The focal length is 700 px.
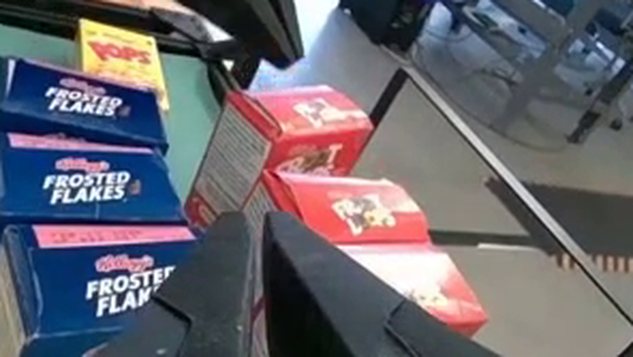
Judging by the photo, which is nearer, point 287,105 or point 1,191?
point 1,191

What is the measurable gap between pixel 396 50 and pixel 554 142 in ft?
2.739

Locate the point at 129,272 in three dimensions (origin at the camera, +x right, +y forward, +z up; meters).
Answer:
(-0.058, 0.209, -0.029)

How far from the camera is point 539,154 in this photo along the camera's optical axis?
320.9cm

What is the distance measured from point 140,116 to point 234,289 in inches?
8.54

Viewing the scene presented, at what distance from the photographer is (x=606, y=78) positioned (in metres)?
3.579

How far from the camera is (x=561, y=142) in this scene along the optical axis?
11.302 ft

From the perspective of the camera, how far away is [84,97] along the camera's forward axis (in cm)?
27.3

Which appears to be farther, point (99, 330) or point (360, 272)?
point (99, 330)

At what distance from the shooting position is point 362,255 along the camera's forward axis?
276 millimetres

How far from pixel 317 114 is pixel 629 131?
13.294 ft

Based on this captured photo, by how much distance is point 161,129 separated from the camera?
0.929 feet

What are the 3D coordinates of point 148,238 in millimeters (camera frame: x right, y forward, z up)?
(-55, 224, -19)

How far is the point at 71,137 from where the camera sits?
0.259 m

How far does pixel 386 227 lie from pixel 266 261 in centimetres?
21.0

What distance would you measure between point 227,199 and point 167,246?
10.3cm

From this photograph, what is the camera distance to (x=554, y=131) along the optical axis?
3.491m

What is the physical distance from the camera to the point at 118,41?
1.908 ft

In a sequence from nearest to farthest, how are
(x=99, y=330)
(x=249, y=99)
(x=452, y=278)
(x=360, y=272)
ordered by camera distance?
(x=360, y=272)
(x=99, y=330)
(x=452, y=278)
(x=249, y=99)

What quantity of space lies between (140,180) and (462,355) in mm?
193

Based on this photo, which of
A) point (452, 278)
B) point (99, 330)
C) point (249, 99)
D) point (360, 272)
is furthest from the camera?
point (249, 99)

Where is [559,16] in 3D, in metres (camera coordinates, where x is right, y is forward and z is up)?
(1.041, 3.203, 0.718)
